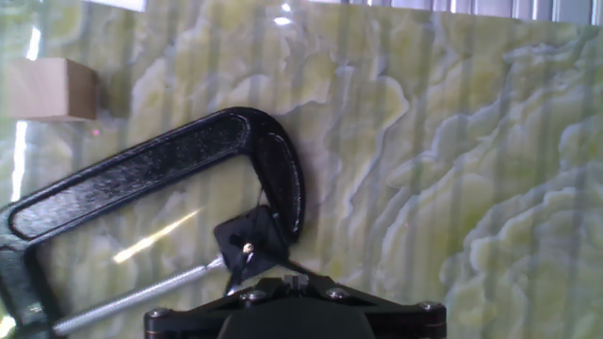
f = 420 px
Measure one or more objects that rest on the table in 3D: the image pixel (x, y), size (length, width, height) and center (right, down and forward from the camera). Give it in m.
wooden block: [56, 89]; [0.053, 0.049, 0.048]; [-0.209, -0.064, 0.365] m

